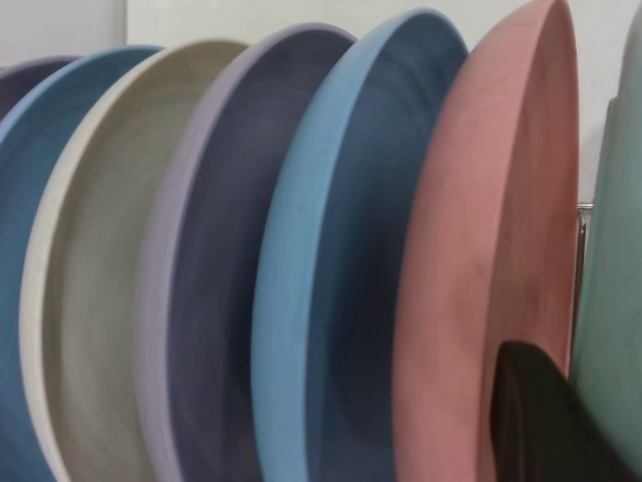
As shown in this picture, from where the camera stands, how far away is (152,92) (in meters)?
0.21

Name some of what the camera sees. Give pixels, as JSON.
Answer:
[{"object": "green plate", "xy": [613, 251]}, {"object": "pink plate", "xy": [482, 251]}]

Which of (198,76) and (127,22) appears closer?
(198,76)

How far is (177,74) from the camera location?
0.21 metres

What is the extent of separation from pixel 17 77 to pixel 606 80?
0.26 meters

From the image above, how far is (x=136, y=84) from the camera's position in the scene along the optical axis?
200 millimetres

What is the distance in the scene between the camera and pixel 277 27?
1.203ft

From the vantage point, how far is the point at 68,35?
1.284 ft

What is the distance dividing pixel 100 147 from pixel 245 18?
212 millimetres

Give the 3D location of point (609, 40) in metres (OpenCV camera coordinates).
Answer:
(0.137, -0.101, 0.302)

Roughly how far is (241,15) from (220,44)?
0.534 ft

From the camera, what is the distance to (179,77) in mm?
216

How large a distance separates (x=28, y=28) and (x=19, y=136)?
228 mm

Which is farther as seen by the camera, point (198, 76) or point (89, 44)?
point (89, 44)

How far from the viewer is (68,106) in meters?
0.22

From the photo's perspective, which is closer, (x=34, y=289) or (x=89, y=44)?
(x=34, y=289)

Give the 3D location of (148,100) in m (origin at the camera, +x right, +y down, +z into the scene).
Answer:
(-0.060, -0.049, 0.207)

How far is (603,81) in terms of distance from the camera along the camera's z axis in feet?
1.00
